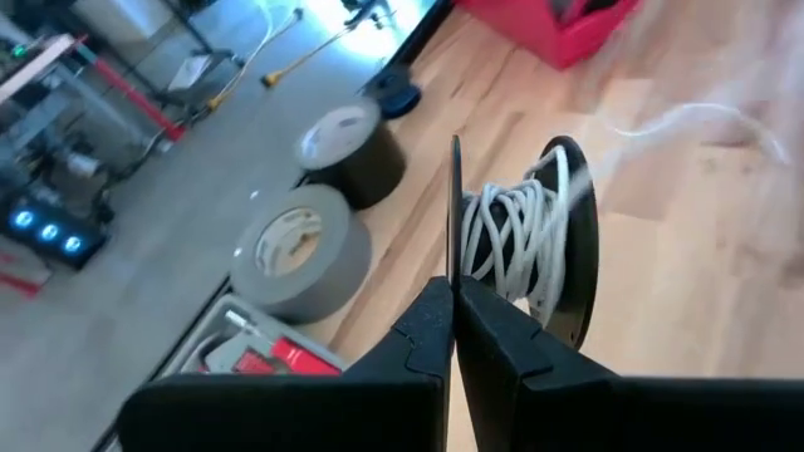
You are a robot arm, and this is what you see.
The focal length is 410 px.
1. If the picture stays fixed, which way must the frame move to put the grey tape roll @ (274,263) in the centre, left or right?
Left.
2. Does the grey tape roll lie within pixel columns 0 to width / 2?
Yes.
